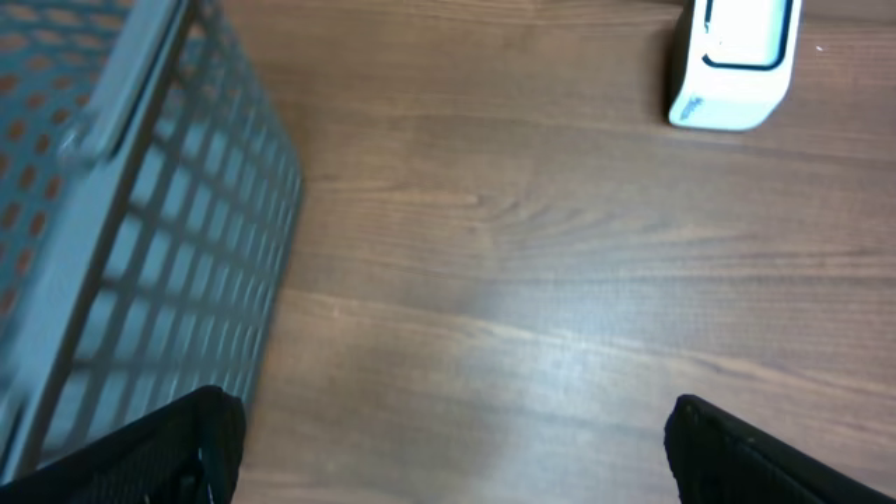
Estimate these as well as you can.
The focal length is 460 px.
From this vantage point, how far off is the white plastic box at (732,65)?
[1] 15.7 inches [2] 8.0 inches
[1]
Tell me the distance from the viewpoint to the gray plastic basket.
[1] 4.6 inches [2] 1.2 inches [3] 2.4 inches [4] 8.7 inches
[4]
